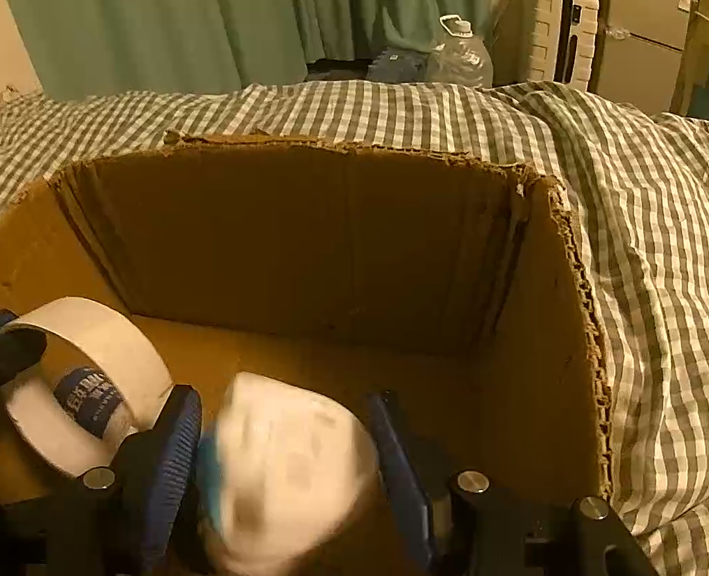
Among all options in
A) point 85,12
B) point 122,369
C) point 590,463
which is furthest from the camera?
point 85,12

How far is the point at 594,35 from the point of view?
1305 mm

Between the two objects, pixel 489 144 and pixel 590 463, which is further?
pixel 489 144

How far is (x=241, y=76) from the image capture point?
1.470 m

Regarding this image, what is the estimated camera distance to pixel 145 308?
0.963ft

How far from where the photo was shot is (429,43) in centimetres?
171.9

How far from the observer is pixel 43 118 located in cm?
50.5

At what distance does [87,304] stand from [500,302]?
0.195 m

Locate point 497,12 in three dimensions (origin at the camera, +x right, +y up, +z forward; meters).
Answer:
(0.741, 1.296, 1.682)

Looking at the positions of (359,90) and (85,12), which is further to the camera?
(85,12)

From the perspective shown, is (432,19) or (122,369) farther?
(432,19)

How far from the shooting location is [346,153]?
7.07 inches

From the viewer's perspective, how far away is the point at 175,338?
0.292 m

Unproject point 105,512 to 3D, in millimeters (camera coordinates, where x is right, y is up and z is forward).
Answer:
(-42, -40, 58)

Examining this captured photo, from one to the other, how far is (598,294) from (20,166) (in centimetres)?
65.4

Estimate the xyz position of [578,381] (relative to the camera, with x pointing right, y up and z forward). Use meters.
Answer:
(0.066, -0.026, 0.111)

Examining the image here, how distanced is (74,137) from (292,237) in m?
0.462

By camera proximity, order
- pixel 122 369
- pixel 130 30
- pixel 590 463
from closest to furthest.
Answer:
pixel 590 463 < pixel 122 369 < pixel 130 30

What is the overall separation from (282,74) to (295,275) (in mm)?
1849

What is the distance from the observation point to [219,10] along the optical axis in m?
1.233

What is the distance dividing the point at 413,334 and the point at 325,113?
0.926 ft

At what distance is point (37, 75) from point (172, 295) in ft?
2.386

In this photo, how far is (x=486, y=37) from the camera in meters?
1.771
